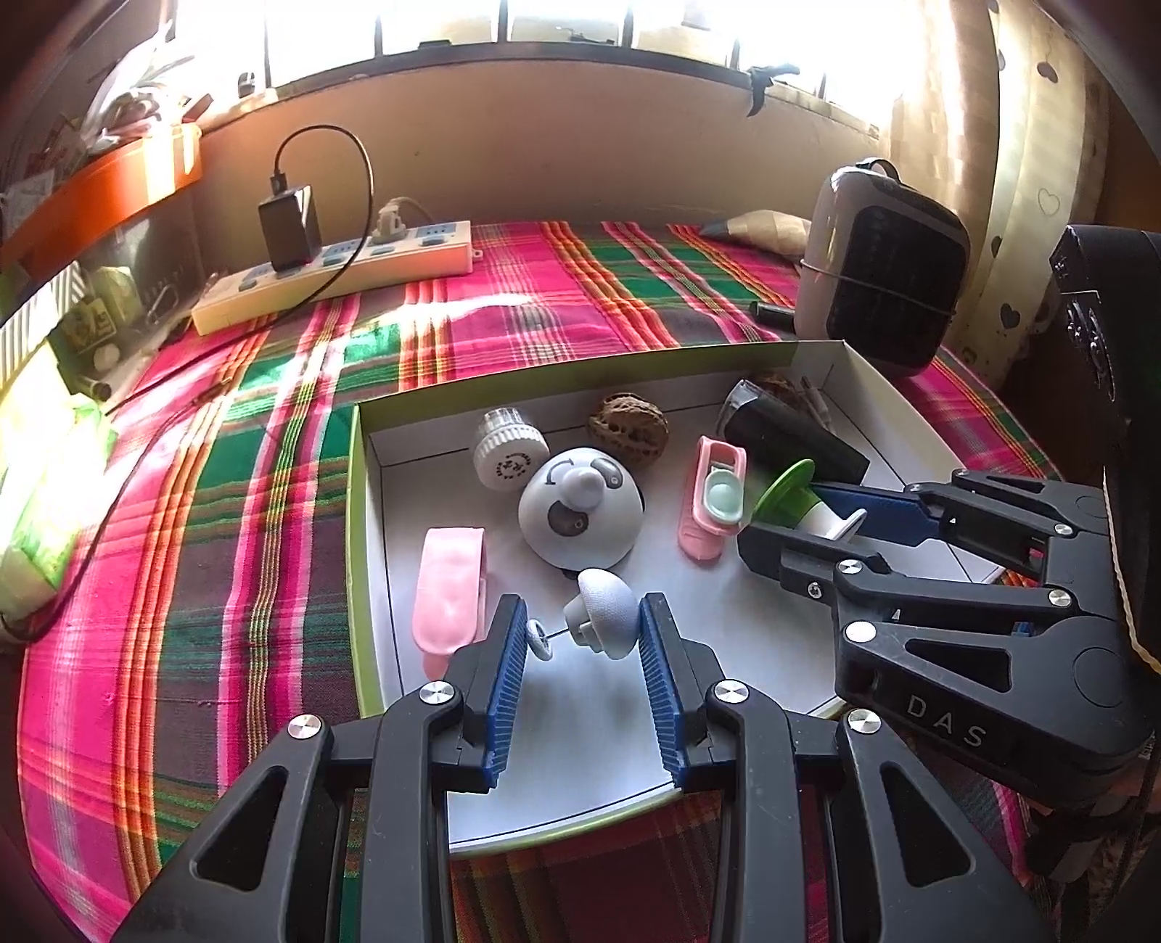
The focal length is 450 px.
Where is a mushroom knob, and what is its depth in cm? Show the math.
Pixel: (606, 606)
Edges: (590, 649), (620, 578)
Apparent size = sqrt((620 - 590)**2 + (649 - 578)**2) = 77 px
Actual size ~ 2.0 cm
Distance from the camera = focal length * actual size / apparent size = 450 * 2.0 / 77 = 11.7 cm
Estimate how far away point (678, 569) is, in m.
0.150
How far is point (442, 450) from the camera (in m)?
0.175
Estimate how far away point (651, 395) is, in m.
0.191
